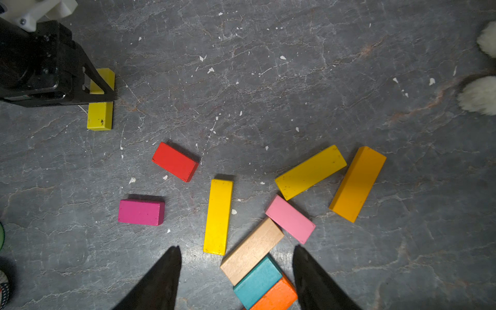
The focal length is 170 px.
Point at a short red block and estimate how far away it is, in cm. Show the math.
Pixel: (169, 158)
Endpoints: (155, 151), (193, 173)
Apparent size = sqrt((193 - 155)^2 + (173 - 151)^2) = 44 px
True size: about 6.3 cm
Distance = focal length * true size / apparent size = 170 * 6.3 / 44 = 24.3 cm
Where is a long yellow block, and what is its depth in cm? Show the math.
Pixel: (367, 163)
Endpoints: (341, 216), (374, 150)
Apparent size = sqrt((374 - 341)^2 + (216 - 150)^2) = 74 px
True size: about 9.1 cm
Distance = focal length * true size / apparent size = 170 * 9.1 / 74 = 20.9 cm
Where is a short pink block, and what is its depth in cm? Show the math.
Pixel: (293, 222)
Endpoints: (271, 203), (309, 235)
Apparent size = sqrt((309 - 271)^2 + (235 - 203)^2) = 50 px
True size: about 6.1 cm
Distance = focal length * true size / apparent size = 170 * 6.1 / 50 = 20.7 cm
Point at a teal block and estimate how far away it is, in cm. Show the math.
Pixel: (264, 276)
Endpoints: (248, 273), (266, 291)
Apparent size = sqrt((266 - 248)^2 + (291 - 273)^2) = 25 px
True size: about 3.1 cm
Distance = focal length * true size / apparent size = 170 * 3.1 / 25 = 21.1 cm
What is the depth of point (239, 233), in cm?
24.6
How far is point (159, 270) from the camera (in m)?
0.074
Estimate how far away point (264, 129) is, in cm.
25.6
